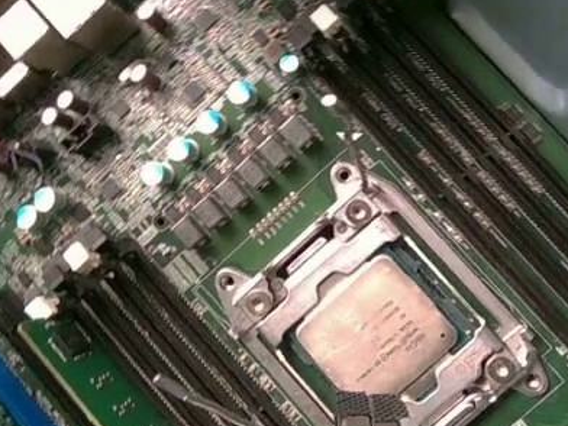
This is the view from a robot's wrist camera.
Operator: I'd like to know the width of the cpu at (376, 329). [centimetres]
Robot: Probably around 4.3 cm.
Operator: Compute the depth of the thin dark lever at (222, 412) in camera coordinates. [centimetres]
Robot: Approximately 19.6 cm.
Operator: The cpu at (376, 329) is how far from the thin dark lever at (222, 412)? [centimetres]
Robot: 6.1 cm or so.
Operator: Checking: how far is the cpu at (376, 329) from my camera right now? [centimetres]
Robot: 19.0 cm.
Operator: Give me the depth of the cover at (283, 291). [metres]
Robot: Roughly 0.198 m.
